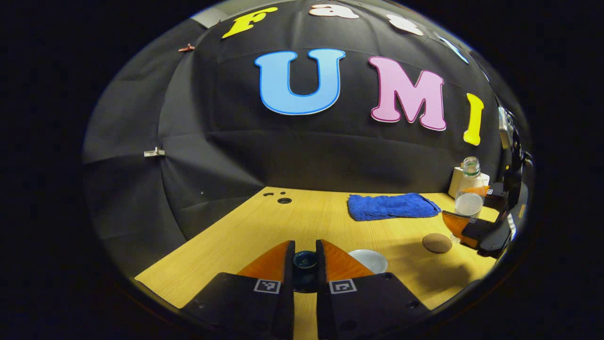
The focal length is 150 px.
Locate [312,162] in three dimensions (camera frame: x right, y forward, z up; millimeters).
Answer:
(38, 577, 40)

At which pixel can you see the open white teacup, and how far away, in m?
(369, 259), 0.209 m

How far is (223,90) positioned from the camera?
19.04 inches

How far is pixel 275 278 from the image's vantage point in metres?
0.071

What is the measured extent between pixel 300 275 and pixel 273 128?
53.8cm

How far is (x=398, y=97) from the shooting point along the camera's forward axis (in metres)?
0.393

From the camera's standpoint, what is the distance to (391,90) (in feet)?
1.263

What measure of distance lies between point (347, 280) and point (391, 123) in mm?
554

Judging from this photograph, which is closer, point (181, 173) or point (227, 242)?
point (227, 242)

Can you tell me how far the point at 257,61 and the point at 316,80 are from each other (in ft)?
0.855

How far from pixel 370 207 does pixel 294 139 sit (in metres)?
0.385

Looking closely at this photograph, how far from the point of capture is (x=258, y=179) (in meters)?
0.656

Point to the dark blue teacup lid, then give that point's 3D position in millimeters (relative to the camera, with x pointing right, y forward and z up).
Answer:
[305, 261], at (3, 100, -81)

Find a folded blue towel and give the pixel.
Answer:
[391,207]

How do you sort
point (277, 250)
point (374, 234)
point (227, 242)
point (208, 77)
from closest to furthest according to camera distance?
1. point (277, 250)
2. point (227, 242)
3. point (374, 234)
4. point (208, 77)

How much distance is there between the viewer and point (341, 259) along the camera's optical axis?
3.68 inches

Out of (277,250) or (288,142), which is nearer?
(277,250)

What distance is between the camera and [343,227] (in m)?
0.393

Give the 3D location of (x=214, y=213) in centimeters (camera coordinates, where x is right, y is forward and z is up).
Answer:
(-42.9, 61.8, -23.3)

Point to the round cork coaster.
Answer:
(437,242)

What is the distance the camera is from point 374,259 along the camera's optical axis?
203mm

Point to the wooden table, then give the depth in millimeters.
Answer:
(264, 231), 372 millimeters
